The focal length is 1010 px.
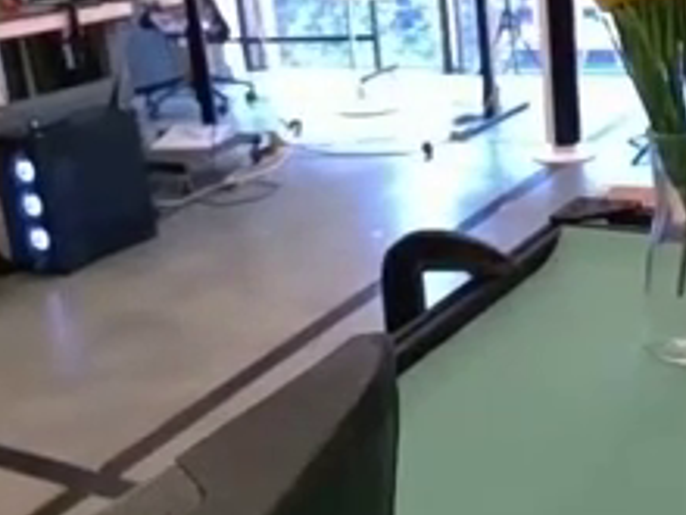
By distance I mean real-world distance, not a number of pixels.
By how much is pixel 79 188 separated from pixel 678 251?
3.205 m

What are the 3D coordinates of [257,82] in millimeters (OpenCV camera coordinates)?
(-424, -911, 5319)

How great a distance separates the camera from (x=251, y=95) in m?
5.211

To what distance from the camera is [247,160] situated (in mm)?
4570

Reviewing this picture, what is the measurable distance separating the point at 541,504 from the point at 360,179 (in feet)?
12.287

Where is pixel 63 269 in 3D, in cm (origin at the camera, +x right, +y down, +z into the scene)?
(-92.4, 3.5, 359.8)

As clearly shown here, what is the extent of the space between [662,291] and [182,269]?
295.3 cm

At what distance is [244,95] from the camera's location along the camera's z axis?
525.3 cm

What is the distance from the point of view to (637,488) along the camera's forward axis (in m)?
0.479

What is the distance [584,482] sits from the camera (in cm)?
49.2

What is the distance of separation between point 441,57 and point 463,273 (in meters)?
4.310

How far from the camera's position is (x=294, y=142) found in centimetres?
488.8

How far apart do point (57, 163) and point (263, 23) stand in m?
2.054

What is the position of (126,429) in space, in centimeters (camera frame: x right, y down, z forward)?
(-49.0, 39.4, 246.6)

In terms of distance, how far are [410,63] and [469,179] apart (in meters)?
1.241

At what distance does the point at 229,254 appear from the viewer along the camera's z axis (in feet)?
11.624

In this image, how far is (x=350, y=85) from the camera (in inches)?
198.96

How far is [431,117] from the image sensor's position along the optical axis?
184.86 inches
